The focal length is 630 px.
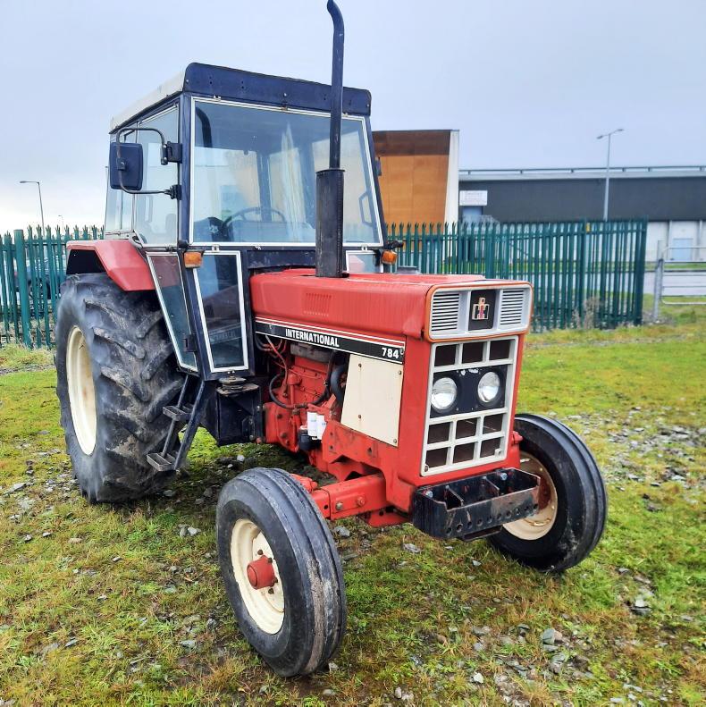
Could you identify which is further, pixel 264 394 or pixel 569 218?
pixel 569 218

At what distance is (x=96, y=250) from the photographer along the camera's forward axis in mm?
3992

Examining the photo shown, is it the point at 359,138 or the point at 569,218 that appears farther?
the point at 569,218

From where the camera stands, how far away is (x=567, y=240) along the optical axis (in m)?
11.5

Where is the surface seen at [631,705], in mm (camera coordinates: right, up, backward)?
(1094, -1383, -2473)

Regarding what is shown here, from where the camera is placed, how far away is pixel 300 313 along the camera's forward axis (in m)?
3.22

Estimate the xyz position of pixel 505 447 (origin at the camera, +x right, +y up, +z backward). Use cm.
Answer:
(70, -43, -290)

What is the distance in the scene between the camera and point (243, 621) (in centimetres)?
275

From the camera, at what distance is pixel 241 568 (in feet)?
9.34

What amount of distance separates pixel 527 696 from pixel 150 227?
3.24 meters

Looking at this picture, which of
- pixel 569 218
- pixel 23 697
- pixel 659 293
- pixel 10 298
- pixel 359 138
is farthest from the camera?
pixel 569 218

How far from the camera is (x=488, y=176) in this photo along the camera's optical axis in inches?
1323

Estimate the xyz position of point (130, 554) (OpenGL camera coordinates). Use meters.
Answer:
(-1.25, -1.13, -3.54)

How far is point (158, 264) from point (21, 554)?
1834mm

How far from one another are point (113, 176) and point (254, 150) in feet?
2.62

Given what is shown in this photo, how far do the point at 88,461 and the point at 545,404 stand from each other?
14.6ft

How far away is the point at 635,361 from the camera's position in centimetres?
854

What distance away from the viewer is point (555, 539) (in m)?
3.24

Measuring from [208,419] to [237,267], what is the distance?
37.0 inches

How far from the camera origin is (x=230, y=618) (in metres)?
2.99

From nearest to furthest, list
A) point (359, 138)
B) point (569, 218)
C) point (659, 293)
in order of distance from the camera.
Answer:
point (359, 138)
point (659, 293)
point (569, 218)

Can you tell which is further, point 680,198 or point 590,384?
point 680,198

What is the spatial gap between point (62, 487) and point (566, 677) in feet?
11.6
